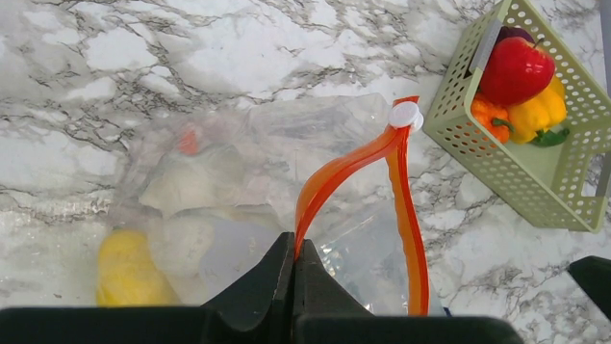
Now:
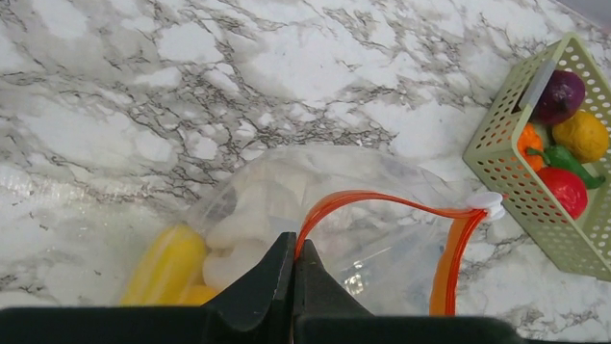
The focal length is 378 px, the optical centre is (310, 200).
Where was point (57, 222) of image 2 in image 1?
[6, 251]
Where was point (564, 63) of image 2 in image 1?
[512, 20]
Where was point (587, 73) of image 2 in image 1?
[536, 28]
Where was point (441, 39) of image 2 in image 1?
[384, 11]
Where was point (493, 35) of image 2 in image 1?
[438, 0]
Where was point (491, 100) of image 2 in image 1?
[444, 67]
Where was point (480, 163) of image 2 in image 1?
[440, 132]
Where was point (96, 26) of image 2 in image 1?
[16, 45]
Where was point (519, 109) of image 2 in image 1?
[469, 73]
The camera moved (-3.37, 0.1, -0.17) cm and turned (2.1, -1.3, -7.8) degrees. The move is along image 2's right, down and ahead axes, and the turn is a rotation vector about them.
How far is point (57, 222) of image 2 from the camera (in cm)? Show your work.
Same point in image 1: (6, 251)
Lens distortion: small
With the camera's turn undone = (6, 251) rotated by (-2.1, 1.3, 7.8) degrees = (14, 223)
Parallax in x = 14 - 57 = -43 px
Pixels from centre = 14 - 310 = -296 px
Depth = (focal length * move right - pixels from centre * move ahead) / parallax = (378 * (-3.37) - (-296) * (-0.17)) / (-43) = (-1273.86 - 50.32) / (-43) = -1324.18 / (-43) = 30.8 cm
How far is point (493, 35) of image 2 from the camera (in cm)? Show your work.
Same point in image 1: (438, 0)
Lens distortion: small
With the camera's turn undone = (438, 0) rotated by (-2.1, 1.3, 7.8) degrees = (470, 35)
Parallax in x = 470 - 493 = -23 px
Pixels from centre = 470 - 310 = 160 px
Depth = (focal length * move right - pixels from centre * move ahead) / parallax = (378 * (-3.37) - 160 * (-0.17)) / (-23) = (-1273.86 - (-27.2)) / (-23) = -1246.66 / (-23) = 54.2 cm
